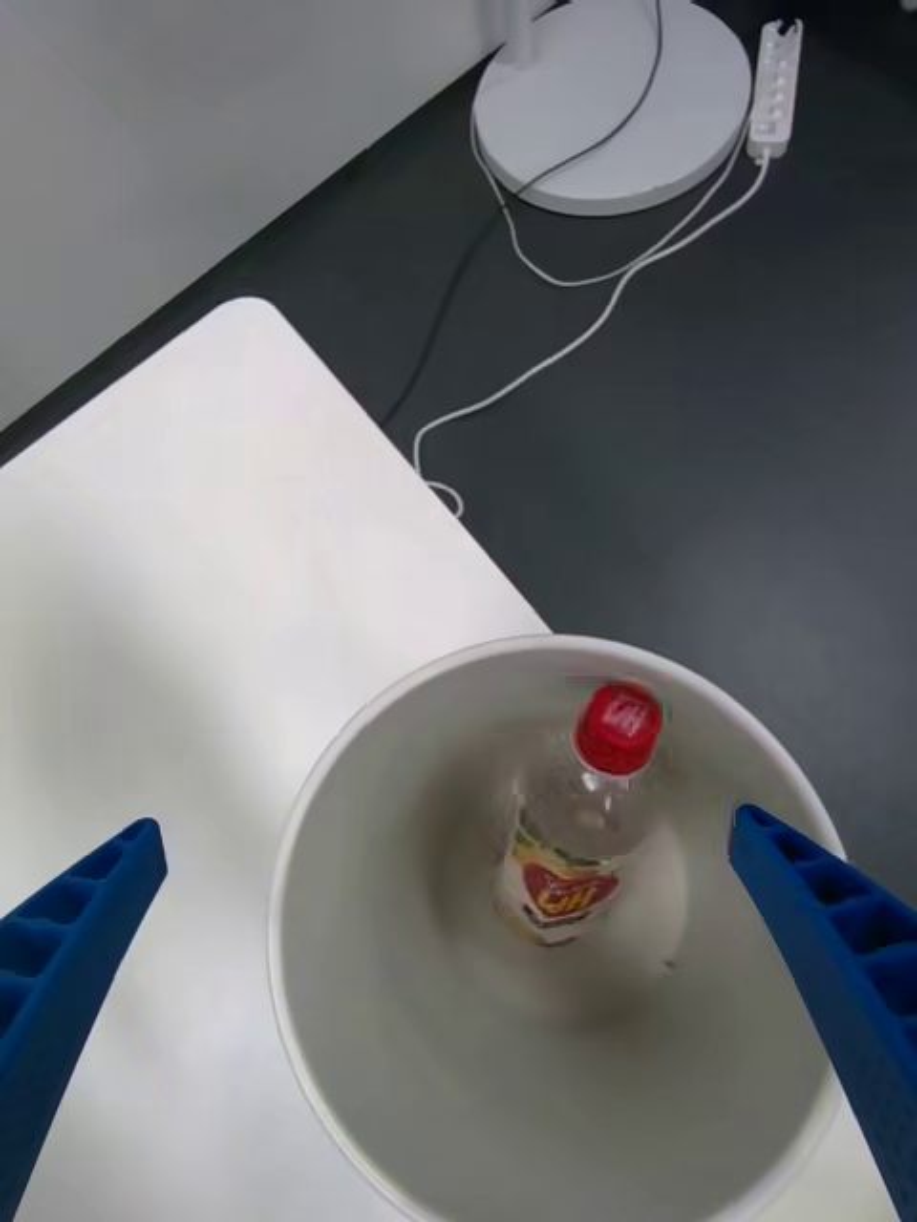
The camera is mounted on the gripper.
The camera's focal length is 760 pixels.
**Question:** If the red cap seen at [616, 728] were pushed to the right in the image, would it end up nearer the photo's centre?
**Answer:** no

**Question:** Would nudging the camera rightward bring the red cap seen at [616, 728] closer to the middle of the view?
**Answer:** yes

